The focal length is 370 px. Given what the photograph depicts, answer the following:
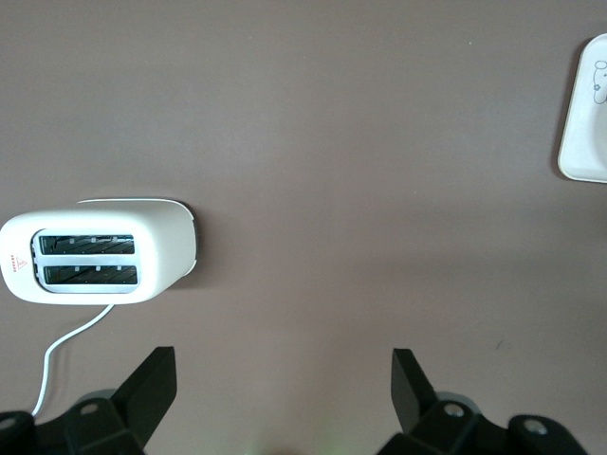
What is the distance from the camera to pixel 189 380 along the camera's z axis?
0.680m

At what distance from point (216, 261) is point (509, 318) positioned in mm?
523

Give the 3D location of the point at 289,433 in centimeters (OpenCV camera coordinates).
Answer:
(-3.2, 38.3, 69.2)

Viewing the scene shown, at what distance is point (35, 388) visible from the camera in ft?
2.268

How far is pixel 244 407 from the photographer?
0.686 meters

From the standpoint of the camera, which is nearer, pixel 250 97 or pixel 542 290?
pixel 250 97

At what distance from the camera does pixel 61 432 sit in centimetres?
10.0

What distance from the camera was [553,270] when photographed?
0.624m

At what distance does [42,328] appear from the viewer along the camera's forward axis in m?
0.670

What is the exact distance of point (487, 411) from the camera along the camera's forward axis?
673mm

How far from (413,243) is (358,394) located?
0.979ft

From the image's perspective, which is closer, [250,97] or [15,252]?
[15,252]

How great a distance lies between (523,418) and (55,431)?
129 mm

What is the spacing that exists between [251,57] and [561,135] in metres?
0.511

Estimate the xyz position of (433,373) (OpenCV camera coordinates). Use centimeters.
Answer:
(23.1, 25.9, 66.3)

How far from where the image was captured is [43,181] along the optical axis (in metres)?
0.626

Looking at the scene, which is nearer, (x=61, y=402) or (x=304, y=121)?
(x=304, y=121)

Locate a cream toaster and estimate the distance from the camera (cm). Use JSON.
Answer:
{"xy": [95, 258], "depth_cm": 50.2}
